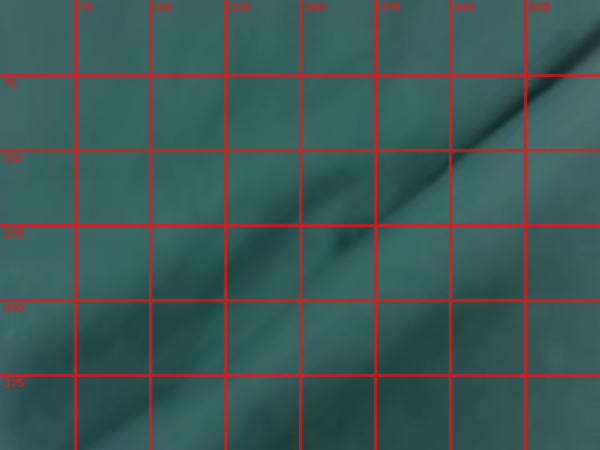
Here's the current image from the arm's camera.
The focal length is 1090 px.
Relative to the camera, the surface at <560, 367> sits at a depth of 214 millimetres.
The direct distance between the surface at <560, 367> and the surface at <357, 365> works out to 41 millimetres.
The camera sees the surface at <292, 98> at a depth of 213 millimetres.
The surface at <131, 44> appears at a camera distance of 207 millimetres.
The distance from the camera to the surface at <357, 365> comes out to 203 millimetres.
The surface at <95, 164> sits 201 millimetres from the camera.
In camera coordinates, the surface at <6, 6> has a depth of 203 millimetres.
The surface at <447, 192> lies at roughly 215 millimetres from the camera.
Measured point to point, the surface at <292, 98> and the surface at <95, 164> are 40 millimetres apart.
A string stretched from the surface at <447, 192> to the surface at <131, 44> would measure 67 millimetres.
